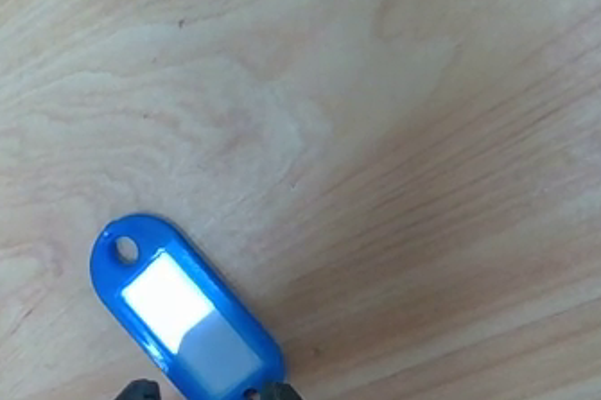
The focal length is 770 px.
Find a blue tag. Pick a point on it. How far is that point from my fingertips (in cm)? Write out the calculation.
Where the fingertips would meet: pixel (180, 399), depth ≈ 14.9 cm
Blue tag: pixel (173, 305), depth ≈ 15.3 cm
Ahead = object depth − fingertip depth = 15.3 − 14.9 = 0.4 cm
Right of the fingertips ≈ -0.2 cm
Down from the fingertips ≈ -1.8 cm
Straight-line distance = √(ahead² + right² + down²) = √(0.4² + (-0.2)² + (-1.8)²) = 1.9 cm
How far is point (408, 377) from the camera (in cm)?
14.7
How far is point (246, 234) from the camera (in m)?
0.148
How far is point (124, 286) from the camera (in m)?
0.155
